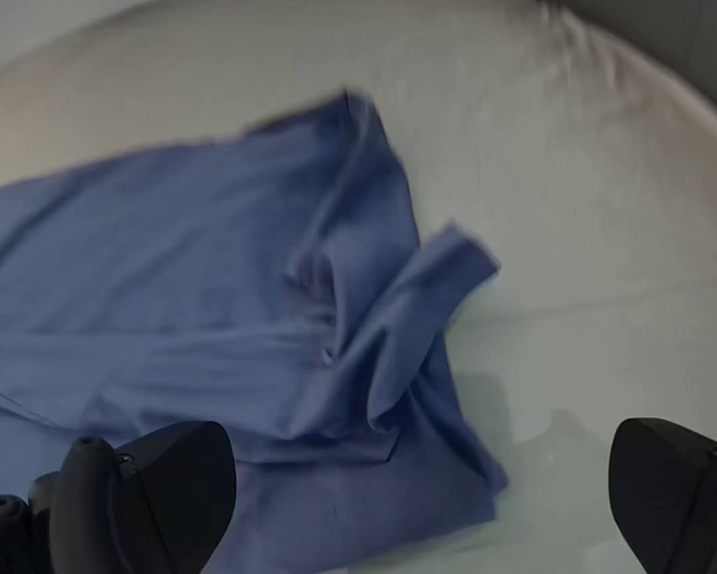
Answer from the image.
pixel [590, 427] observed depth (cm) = 16.7
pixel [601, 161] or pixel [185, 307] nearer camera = pixel [185, 307]
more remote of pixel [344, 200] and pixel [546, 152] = pixel [546, 152]
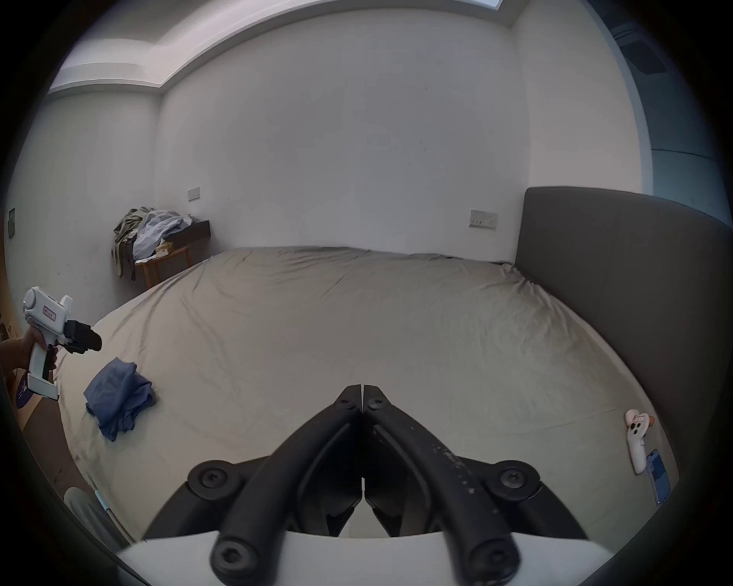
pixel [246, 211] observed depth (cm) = 134.4
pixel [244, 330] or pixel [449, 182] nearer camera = pixel [244, 330]
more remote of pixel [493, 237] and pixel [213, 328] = pixel [493, 237]
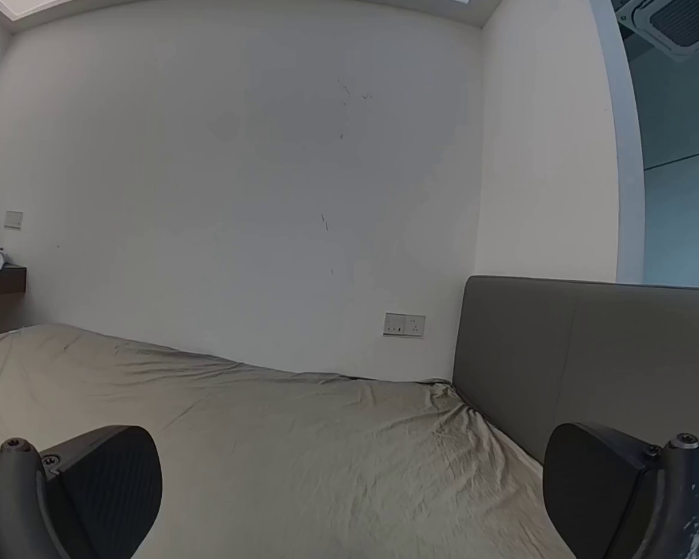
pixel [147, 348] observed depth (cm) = 133.5
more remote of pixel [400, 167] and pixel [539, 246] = pixel [400, 167]
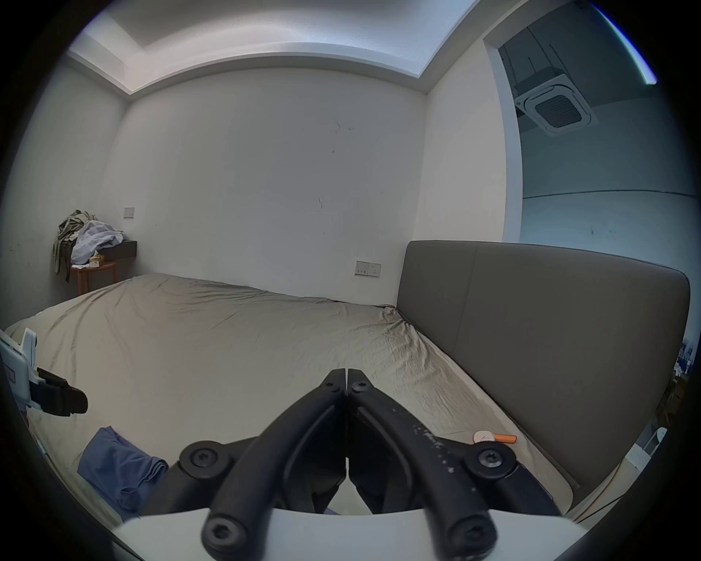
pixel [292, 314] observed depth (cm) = 104.8
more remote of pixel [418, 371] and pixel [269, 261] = pixel [269, 261]
